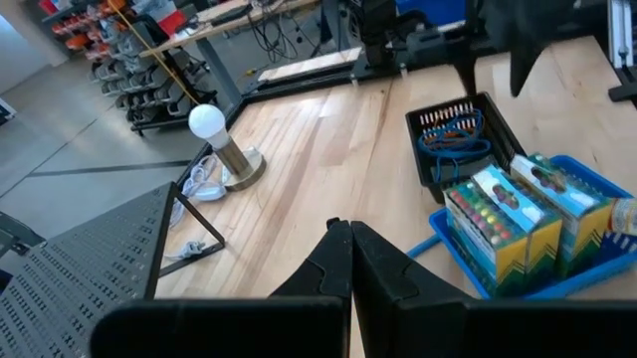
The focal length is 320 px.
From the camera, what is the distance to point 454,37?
0.34m

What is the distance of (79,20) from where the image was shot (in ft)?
8.50

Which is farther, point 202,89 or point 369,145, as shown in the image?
point 202,89

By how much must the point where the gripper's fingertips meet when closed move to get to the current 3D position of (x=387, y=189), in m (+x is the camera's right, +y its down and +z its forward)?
(0.083, -0.009, 0.343)

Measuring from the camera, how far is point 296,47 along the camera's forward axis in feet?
10.28

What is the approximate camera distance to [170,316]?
3.5 cm

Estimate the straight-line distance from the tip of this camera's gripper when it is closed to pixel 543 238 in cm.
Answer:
20.6

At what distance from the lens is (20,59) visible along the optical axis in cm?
461.1

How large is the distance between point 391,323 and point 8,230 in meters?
3.00

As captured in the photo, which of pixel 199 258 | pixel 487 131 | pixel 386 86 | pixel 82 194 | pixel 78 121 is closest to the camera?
pixel 487 131

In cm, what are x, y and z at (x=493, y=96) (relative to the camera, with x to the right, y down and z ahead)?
(27.4, -13.6, 51.0)

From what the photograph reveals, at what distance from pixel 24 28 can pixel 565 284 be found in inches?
250.11

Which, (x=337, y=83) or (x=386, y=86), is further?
(x=337, y=83)

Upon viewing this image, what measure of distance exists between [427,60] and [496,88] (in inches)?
9.76

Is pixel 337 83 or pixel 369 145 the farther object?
pixel 337 83

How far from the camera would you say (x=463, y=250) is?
0.30 metres

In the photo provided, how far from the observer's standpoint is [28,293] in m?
0.36

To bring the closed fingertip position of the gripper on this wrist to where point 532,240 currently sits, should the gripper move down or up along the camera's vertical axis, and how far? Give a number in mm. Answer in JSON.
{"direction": "down", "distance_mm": 24}

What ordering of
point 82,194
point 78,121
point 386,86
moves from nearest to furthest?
1. point 386,86
2. point 82,194
3. point 78,121

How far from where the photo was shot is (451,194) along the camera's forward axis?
285mm

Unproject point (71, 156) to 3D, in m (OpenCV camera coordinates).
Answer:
(-2.936, -0.300, 3.743)

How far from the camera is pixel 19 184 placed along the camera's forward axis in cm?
367.5

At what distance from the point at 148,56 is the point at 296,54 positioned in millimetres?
1253

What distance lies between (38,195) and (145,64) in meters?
1.92

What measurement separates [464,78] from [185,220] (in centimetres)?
50.1

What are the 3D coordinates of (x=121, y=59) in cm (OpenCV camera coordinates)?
(-167.4, -103.3, 267.9)

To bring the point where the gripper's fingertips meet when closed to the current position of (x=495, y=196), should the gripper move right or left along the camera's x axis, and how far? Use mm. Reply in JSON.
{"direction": "right", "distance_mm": 133}
